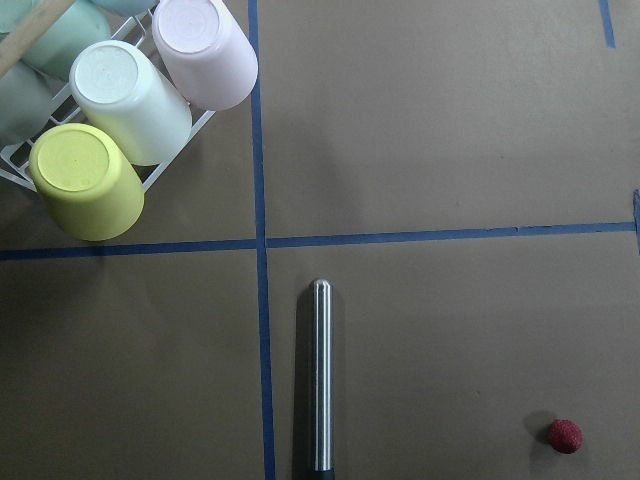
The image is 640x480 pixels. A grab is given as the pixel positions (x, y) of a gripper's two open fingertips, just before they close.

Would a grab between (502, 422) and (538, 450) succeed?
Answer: No

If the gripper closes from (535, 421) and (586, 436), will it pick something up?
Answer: Yes

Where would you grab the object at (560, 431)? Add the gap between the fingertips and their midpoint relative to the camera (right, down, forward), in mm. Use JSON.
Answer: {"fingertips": [[531, 422], [585, 449]], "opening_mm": 59, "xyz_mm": [230, 187, 448]}

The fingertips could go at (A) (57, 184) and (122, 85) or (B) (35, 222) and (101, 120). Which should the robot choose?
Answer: B

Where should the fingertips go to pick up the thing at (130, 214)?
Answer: [[30, 211], [126, 132]]

